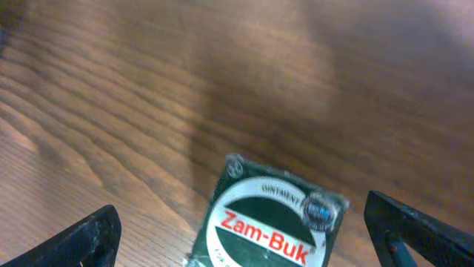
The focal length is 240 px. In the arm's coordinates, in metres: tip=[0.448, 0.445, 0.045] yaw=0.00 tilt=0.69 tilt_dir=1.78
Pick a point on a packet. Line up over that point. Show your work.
Packet: at (274, 219)
Going straight down, the gripper lands at: (242, 215)
Offset right in the picture ≈ 0.015 m
Offset up in the picture ≈ -0.001 m
Picture right, in the arm's axes = (cos(yaw), sin(yaw)) = (cos(0.00), sin(0.00)) = (1.000, 0.000)
Picture up, in the arm's axes = (-sin(yaw), cos(yaw)) = (0.000, 1.000)
Move = offset right · picture right + offset up · picture up = 0.015 · (1.000, 0.000) + (-0.001) · (0.000, 1.000) = (0.015, -0.001) m
New position = tip + move = (0.448, 0.445) + (0.015, -0.001) = (0.463, 0.444) m
Distance to move = √(0.015² + (-0.001)²) = 0.015 m
Lined up to begin with (within 0.02 m)? 0.015 < 0.02, so yes
